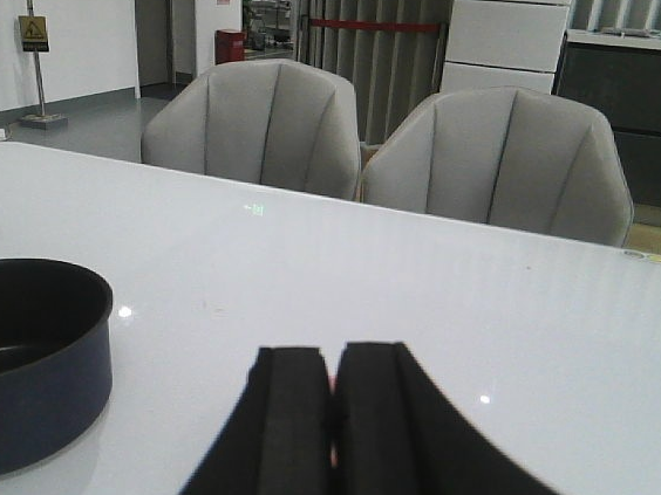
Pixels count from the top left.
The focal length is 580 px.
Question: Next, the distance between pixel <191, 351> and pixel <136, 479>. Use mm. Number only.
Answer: 151

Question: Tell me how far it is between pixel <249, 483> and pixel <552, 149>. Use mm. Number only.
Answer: 1115

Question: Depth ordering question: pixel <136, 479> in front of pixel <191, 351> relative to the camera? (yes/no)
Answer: Yes

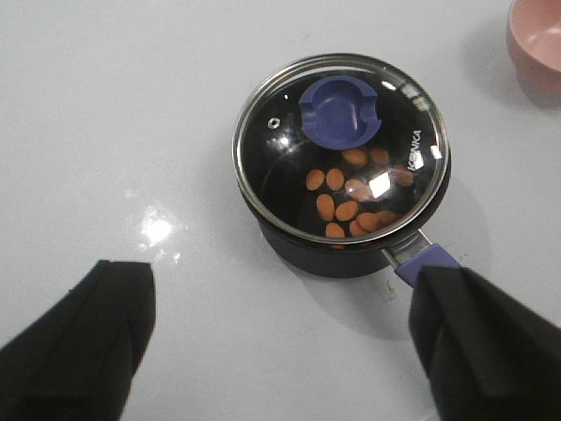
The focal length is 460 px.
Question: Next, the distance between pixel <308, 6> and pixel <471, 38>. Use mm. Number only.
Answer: 197

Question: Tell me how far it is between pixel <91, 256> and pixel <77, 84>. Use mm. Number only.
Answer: 224

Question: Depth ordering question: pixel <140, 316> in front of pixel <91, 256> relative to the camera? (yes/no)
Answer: Yes

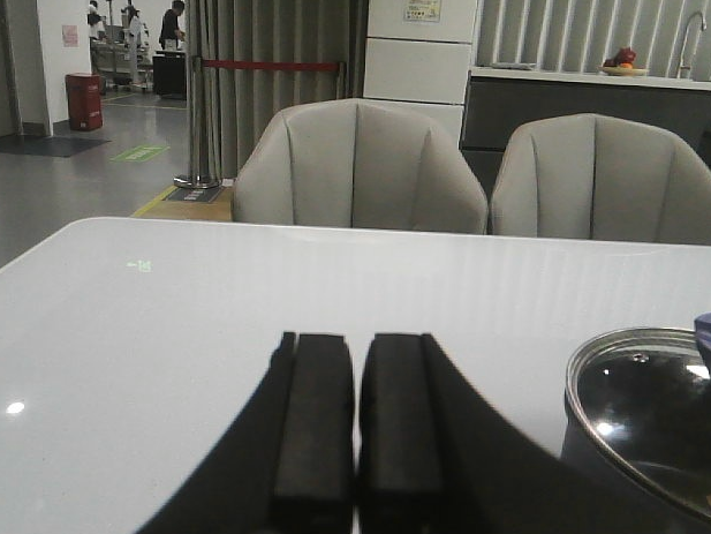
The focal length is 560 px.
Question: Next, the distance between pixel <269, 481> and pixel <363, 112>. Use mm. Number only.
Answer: 1126

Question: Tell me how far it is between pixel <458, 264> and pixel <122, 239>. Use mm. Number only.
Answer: 441

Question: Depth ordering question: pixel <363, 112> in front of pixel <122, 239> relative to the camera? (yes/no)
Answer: No

